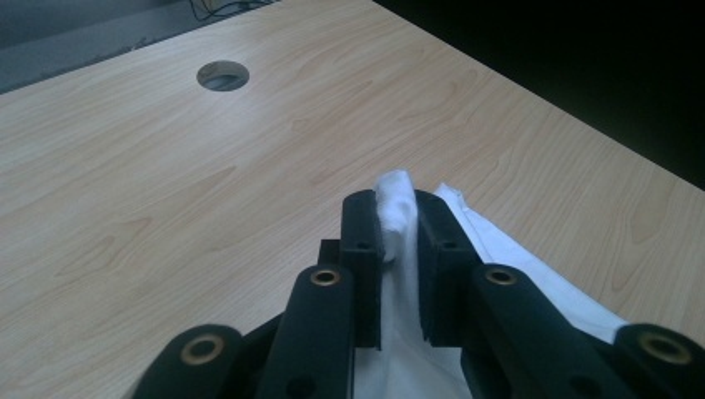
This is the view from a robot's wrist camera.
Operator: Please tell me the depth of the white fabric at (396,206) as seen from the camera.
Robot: ~9.8 cm
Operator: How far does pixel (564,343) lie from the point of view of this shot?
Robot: ~5.3 cm
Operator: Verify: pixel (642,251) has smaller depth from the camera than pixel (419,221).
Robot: no
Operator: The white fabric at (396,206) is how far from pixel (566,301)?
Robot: ~22.3 cm
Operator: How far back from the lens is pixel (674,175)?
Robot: ~35.7 cm
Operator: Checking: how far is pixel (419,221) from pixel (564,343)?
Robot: ~4.4 cm
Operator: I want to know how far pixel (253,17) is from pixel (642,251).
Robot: ~45.7 cm
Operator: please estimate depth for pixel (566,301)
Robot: ~25.6 cm
